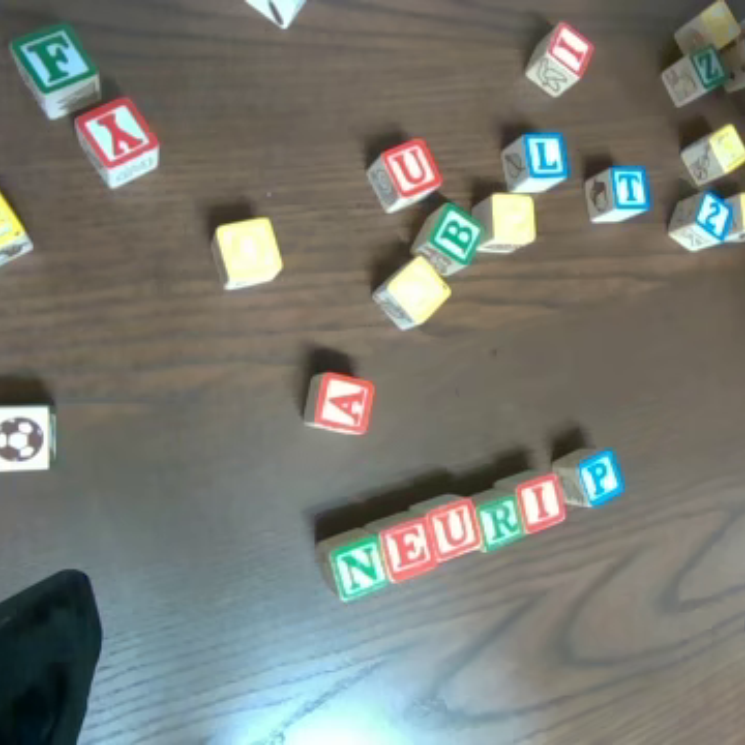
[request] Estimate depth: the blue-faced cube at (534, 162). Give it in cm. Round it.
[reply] 44
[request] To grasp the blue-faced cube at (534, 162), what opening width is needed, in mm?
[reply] 42
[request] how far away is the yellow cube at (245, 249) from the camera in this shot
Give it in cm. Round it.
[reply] 36
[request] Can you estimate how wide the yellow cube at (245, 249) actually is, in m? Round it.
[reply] 0.03
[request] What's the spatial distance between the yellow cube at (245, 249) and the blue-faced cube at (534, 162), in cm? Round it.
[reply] 20
